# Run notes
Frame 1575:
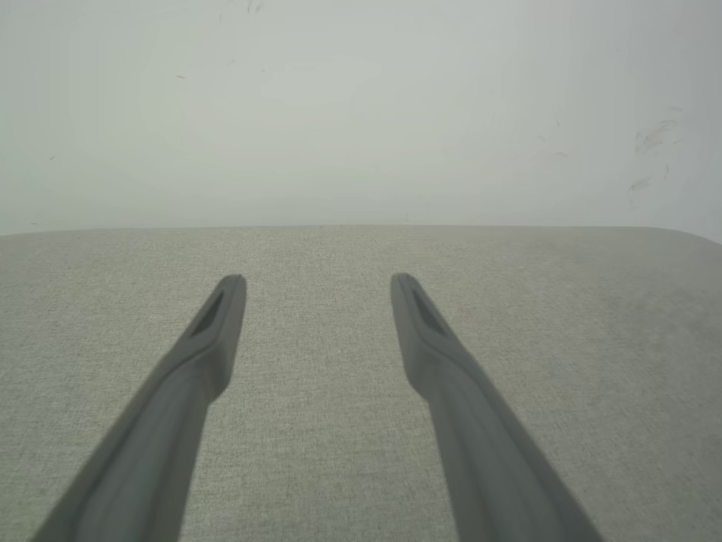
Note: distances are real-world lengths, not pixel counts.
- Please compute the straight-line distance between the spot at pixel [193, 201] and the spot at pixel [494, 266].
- 48.6 centimeters
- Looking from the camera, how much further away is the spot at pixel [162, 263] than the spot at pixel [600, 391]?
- 8.9 centimeters
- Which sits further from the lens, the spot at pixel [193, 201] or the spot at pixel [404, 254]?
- the spot at pixel [193, 201]
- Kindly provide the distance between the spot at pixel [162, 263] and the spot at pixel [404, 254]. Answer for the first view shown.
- 26.2 centimeters
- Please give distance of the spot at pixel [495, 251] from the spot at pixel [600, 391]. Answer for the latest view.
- 20.4 centimeters
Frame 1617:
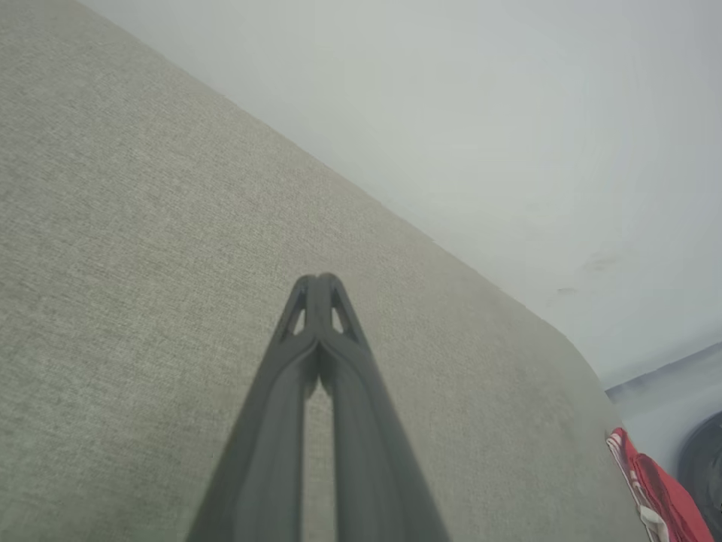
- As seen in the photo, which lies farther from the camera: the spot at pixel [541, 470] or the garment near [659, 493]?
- the garment near [659, 493]
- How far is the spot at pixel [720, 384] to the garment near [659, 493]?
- 71.8 centimeters
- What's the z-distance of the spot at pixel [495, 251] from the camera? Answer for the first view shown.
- 45.0 centimeters
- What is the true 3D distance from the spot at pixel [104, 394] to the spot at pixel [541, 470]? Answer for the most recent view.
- 35.3 centimeters
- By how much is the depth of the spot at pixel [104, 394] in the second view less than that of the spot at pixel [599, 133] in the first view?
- 54.5 centimeters
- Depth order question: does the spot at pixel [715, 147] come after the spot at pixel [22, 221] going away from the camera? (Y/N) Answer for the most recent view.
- Y
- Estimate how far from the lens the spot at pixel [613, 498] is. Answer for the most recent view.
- 41.4 centimeters
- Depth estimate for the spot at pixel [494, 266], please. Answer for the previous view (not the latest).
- 41.8 centimeters
